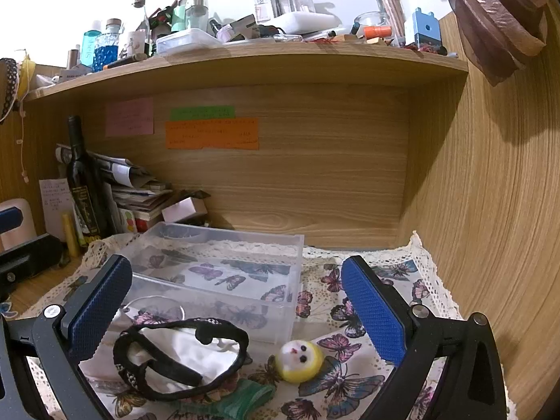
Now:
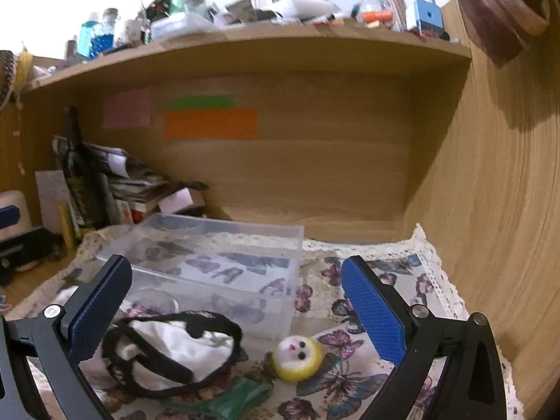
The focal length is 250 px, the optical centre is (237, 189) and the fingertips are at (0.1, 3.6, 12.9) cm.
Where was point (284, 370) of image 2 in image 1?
[287, 373]
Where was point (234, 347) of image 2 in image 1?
[240, 351]
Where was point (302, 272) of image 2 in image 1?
[302, 279]
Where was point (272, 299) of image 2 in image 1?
[274, 305]
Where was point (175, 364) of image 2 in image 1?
[184, 369]
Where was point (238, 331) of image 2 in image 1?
[245, 337]
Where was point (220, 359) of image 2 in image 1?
[226, 363]
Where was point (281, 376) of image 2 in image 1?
[284, 378]
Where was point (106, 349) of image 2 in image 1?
[117, 355]
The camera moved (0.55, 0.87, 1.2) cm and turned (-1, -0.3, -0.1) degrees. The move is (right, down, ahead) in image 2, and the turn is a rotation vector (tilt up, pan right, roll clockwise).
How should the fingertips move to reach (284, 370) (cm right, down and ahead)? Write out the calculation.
Match in image 1: (287, 373)
Lens distortion: too large to triangulate
Depth ~ 17.4 cm
Right of the camera ~ 4.2 cm
Down from the camera ~ 15.9 cm
Offset = (right, down, depth) - fingertips = (4.2, 15.9, 17.4) - (0.1, 3.6, 12.9) = (4.1, 12.3, 4.5) cm
Would the fingertips close on that exact spot? no
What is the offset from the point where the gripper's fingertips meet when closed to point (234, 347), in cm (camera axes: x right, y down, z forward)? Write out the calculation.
Match in image 1: (240, 351)
Lens distortion: too large to triangulate
Depth ~ 17.1 cm
Right of the camera ~ -0.3 cm
Down from the camera ~ 12.6 cm
Offset = (right, down, depth) - fingertips = (-0.3, 12.6, 17.1) - (0.1, 3.6, 12.9) = (-0.4, 9.0, 4.2) cm
Would the fingertips close on that exact spot? no
